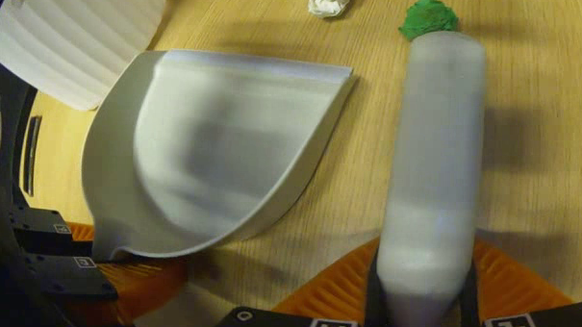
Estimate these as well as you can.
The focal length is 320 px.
sensor-to-point (384, 49) distance:
18 centimeters
Euclidean point (510, 190)–point (138, 170):
27 centimeters
viewer distance to point (138, 170):
25 centimeters
